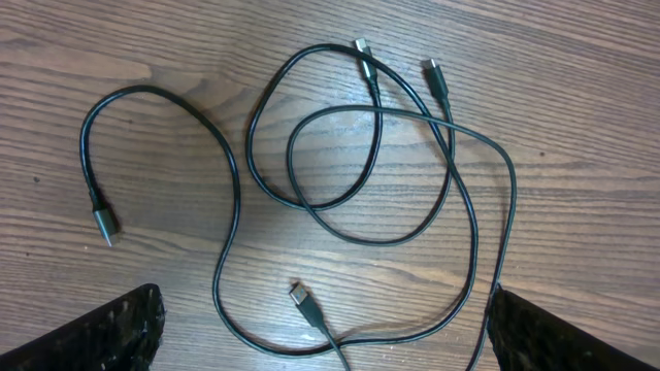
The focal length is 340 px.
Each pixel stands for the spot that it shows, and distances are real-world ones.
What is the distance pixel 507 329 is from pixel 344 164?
0.19 metres

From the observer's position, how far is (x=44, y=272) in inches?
10.21

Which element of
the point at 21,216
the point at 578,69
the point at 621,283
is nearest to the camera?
the point at 21,216

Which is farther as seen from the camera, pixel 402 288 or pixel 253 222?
pixel 402 288

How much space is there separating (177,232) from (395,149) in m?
0.19

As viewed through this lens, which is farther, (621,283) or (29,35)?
(621,283)

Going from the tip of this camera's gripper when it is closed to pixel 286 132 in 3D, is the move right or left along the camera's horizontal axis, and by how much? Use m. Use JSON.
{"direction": "left", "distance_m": 0.034}

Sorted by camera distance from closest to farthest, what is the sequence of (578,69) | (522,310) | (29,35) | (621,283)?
(522,310)
(29,35)
(578,69)
(621,283)

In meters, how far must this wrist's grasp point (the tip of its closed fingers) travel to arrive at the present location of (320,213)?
0.18

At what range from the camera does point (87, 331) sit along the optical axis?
6.6 centimetres

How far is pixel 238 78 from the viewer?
246 millimetres

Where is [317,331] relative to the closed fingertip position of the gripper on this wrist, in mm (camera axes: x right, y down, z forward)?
(-12, 96, 204)

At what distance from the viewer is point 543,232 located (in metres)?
0.30

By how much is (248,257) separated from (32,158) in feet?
0.56

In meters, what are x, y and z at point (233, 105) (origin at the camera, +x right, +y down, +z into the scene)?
(-0.073, -0.060, 0.249)

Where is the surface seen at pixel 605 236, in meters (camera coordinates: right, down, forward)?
(0.260, 0.048, 0.314)

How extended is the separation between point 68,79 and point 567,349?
0.30m

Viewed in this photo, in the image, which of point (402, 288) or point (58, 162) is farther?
point (402, 288)

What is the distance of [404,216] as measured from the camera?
28.5cm

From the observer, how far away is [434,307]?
0.31 meters

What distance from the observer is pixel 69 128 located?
23.9cm

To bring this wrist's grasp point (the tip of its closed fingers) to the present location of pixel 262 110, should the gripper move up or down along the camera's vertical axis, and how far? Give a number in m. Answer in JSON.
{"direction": "up", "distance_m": 0.091}

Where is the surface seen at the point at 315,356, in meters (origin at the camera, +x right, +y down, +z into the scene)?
(-0.015, 0.154, 0.302)

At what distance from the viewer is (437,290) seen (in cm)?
30.5

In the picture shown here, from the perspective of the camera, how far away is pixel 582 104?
283 millimetres

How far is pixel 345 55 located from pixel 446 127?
0.10m

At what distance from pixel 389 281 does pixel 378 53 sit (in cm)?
19.2
